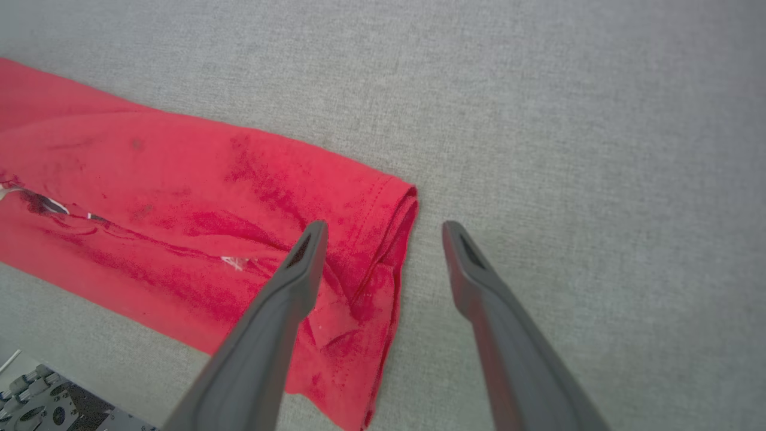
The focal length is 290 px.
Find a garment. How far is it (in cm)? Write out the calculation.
Position in the image: (179, 180)
Endpoints: (159, 332), (219, 123)
Size in pixels = sqrt((219 - 159)^2 + (332 - 123)^2) = 217 px
True size: about 13.3 cm
Depth = focal length * true size / size in pixels = 290 * 13.3 / 217 = 17.8 cm
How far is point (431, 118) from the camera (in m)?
0.17
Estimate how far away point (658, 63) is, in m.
0.16
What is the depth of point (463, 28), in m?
0.18
